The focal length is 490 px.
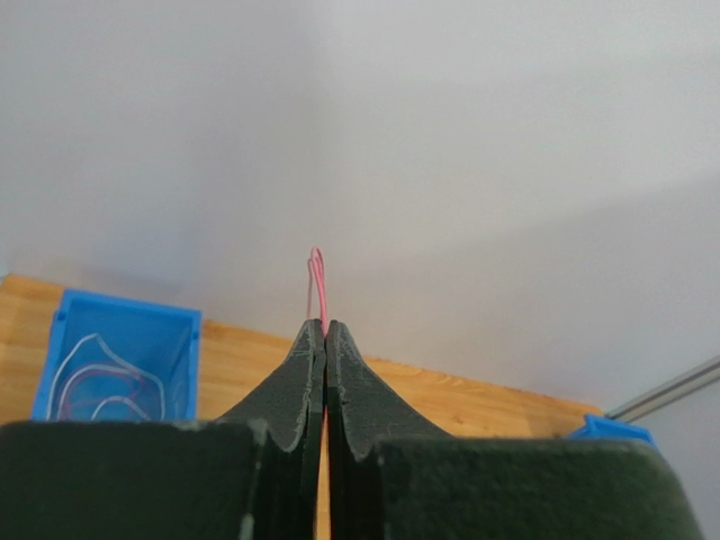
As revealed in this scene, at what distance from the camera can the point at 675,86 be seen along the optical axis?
50.0cm

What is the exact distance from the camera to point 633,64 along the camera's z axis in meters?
0.478

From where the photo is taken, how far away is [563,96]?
1.622 feet

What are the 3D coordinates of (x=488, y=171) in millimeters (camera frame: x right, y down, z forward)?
(143, -110, 556)

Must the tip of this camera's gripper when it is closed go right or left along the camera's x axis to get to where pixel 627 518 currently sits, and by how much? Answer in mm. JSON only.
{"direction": "right", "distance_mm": 27}

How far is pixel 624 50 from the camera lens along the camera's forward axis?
466 mm

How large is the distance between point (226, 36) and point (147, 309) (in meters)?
0.309

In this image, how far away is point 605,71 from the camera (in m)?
0.480

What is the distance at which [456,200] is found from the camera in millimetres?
582

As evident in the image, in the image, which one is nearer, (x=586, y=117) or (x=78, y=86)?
(x=78, y=86)

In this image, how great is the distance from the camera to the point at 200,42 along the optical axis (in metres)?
0.416

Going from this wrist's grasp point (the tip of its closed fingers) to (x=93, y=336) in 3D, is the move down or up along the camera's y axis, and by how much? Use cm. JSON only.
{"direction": "down", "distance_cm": 6.0}

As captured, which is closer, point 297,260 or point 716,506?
point 297,260

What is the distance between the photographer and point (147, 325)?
0.564 metres

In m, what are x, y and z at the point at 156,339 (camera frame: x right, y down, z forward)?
(-0.252, 0.086, 0.584)

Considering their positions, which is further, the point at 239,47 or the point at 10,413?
the point at 10,413

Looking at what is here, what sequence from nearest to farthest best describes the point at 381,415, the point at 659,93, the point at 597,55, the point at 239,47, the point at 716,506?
the point at 381,415 < the point at 239,47 < the point at 597,55 < the point at 659,93 < the point at 716,506

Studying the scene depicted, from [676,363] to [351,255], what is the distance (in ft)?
2.302

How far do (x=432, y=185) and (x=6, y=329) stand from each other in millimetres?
538

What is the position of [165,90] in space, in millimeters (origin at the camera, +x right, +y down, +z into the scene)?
(-183, -168, 444)

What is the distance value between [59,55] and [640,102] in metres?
0.560

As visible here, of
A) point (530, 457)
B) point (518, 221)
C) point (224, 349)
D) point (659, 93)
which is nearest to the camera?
point (530, 457)

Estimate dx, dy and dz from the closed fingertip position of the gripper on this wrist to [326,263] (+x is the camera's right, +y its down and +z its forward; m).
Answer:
(-0.034, -0.028, 0.493)

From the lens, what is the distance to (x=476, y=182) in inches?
22.25

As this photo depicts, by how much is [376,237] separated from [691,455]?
78.7cm

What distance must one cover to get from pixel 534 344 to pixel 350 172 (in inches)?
19.40

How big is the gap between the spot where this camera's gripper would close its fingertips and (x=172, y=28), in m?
0.373
